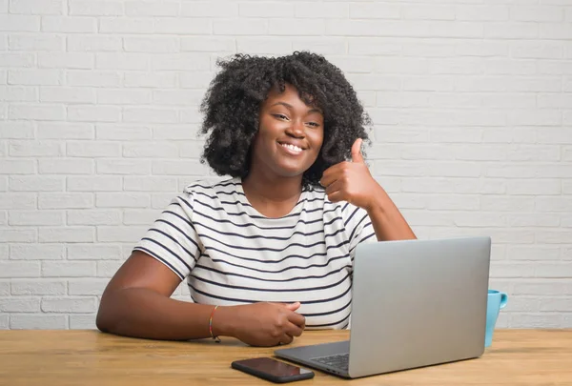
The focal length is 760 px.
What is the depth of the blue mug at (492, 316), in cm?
147.7
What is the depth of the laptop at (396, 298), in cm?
125.8
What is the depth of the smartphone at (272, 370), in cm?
123.8
